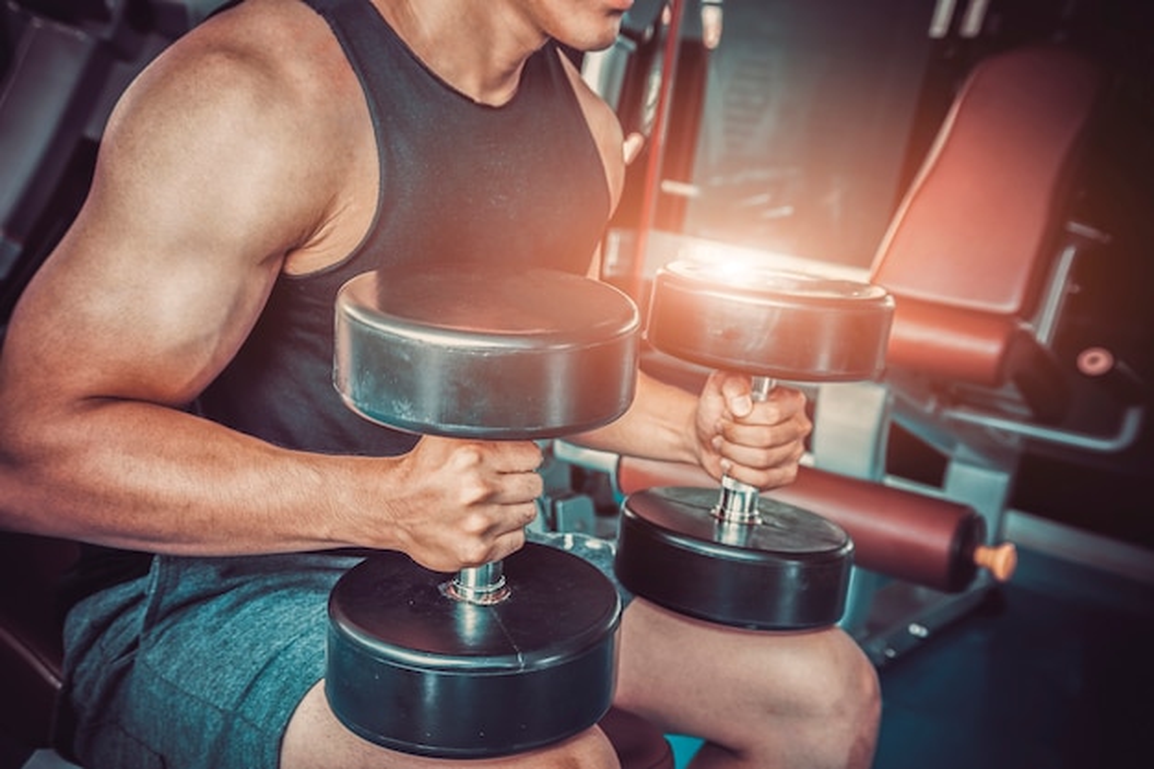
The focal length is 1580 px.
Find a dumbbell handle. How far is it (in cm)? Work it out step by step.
Location: (740, 491)
Endpoints: (732, 522), (764, 377)
Span in pixels = √((764 - 732)² + (522 - 377)²) = 148 px
True span ≈ 13.9 cm
Distance from the camera = focal length × true span / span in pixels = 1580 × 13.9 / 148 = 148.4 cm
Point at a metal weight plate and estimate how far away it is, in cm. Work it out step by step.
Location: (485, 351)
Endpoints: (338, 343), (636, 358)
Span in pixels = √((636 - 338)² + (358 - 343)²) = 298 px
True span ≈ 19.6 cm
Distance from the camera = focal length × true span / span in pixels = 1580 × 19.6 / 298 = 103.9 cm
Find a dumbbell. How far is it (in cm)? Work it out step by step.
Location: (511, 605)
Endpoints: (463, 757), (489, 270)
Span in pixels = √((489 - 463)² + (757 - 270)²) = 488 px
True span ≈ 33.3 cm
Distance from the camera = focal length × true span / span in pixels = 1580 × 33.3 / 488 = 107.8 cm
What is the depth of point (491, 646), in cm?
109.0
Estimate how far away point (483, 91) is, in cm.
139.9
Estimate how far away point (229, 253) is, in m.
1.179
